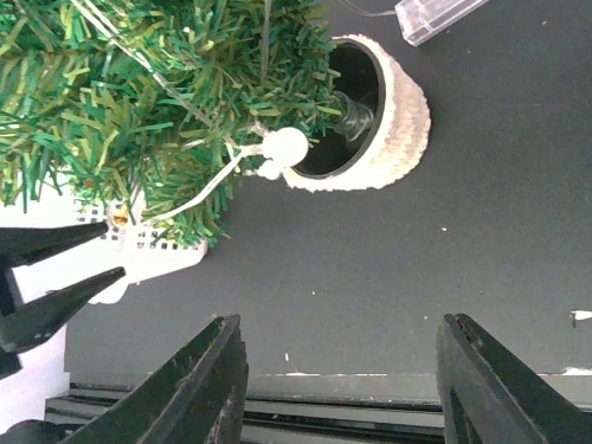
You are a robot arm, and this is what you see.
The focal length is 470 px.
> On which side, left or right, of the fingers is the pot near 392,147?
right
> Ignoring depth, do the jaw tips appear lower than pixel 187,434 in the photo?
no
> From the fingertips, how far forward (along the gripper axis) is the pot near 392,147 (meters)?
0.201
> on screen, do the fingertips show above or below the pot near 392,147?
below
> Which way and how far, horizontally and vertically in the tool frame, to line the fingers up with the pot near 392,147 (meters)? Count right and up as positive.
0.034, -0.039
